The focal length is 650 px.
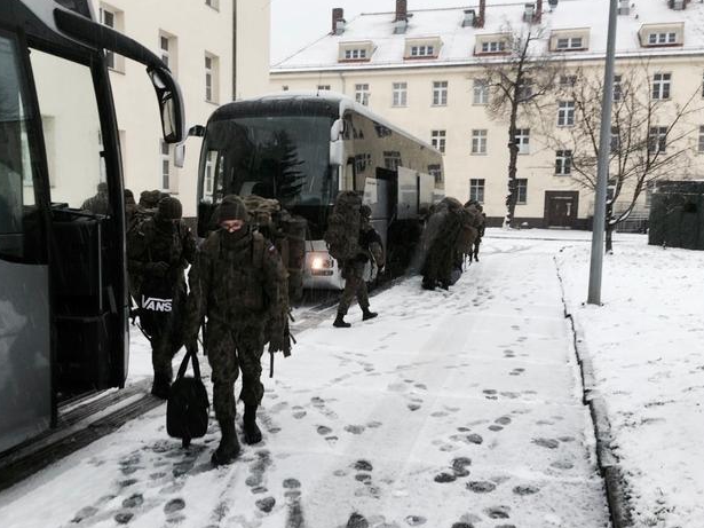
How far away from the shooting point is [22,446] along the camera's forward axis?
424 centimetres

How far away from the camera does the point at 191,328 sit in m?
4.37

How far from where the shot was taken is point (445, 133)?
152 ft

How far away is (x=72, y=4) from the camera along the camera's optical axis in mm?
4320

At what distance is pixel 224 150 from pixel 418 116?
122 feet

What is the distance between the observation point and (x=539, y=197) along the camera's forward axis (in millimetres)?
44475

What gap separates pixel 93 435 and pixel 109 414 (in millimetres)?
490

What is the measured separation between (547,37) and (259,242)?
47.2m

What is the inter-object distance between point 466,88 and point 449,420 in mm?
42979

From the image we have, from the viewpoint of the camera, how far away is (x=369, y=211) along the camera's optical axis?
9.27m

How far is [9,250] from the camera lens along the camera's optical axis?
378 centimetres

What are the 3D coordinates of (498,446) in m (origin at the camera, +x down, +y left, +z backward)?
(1.33, -1.07, -4.76)

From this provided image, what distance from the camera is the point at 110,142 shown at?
15.4ft

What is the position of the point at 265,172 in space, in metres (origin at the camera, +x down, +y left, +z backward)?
(-1.52, 1.44, -10.80)

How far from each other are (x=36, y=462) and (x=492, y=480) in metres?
3.05

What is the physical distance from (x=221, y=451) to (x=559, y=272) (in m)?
13.8

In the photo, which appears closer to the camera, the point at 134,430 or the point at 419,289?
the point at 134,430

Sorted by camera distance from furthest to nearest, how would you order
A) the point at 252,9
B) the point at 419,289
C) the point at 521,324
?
1. the point at 252,9
2. the point at 419,289
3. the point at 521,324

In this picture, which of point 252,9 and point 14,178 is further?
point 252,9

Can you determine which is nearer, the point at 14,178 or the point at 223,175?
the point at 14,178

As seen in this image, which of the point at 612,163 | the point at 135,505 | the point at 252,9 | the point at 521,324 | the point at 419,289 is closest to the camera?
the point at 135,505

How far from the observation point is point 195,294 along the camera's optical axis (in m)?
4.33

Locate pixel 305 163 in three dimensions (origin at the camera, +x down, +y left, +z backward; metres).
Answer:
(-1.65, 0.77, -10.65)
